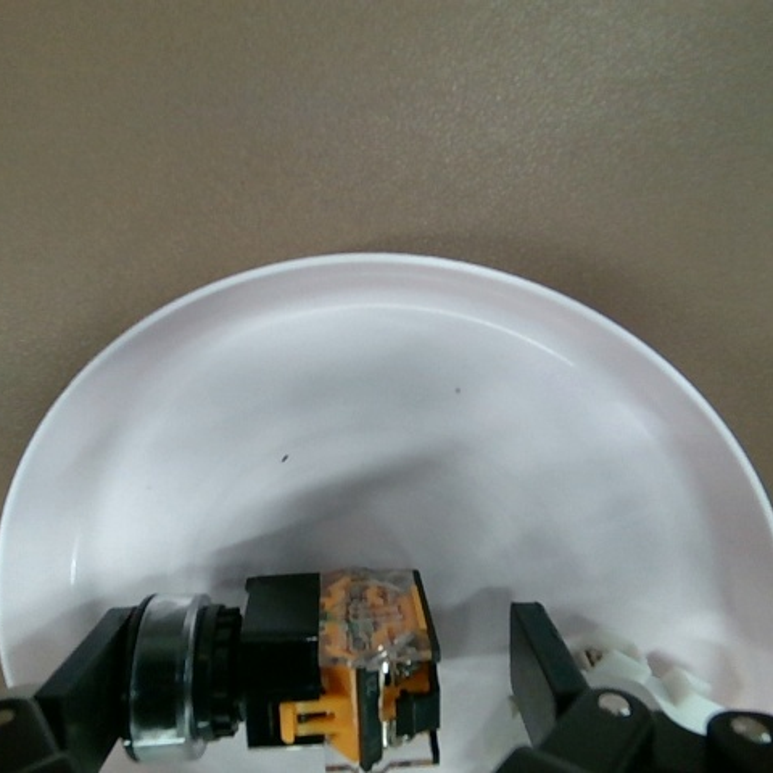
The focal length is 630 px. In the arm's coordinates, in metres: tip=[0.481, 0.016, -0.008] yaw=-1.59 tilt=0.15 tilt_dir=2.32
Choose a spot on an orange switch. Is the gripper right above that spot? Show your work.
Orange switch: pixel (332, 661)
Where the gripper would land: (326, 615)
Gap right in the image ≈ 0.007 m
Gap up in the image ≈ 0.013 m (measured in the arm's xy plane; from this camera angle, the point appears below the landing spot)
Image right, in the arm's axes = (cos(yaw), sin(yaw)) = (cos(-1.59), sin(-1.59)) = (-0.019, -1.000)
Image up, in the arm's axes = (-sin(yaw), cos(yaw)) = (1.000, -0.019)
Move = gap right × image right + gap up × image up = 0.007 × (-0.019, -1.000) + 0.013 × (1.000, -0.019) = (0.013, -0.007) m
Goal = tip + move = (0.481, 0.016) + (0.013, -0.007) = (0.494, 0.009) m
Distance to move = √(0.013² + (-0.007)²) = 0.015 m
Lined up (within 0.02 m)? 0.015 < 0.02, so yes
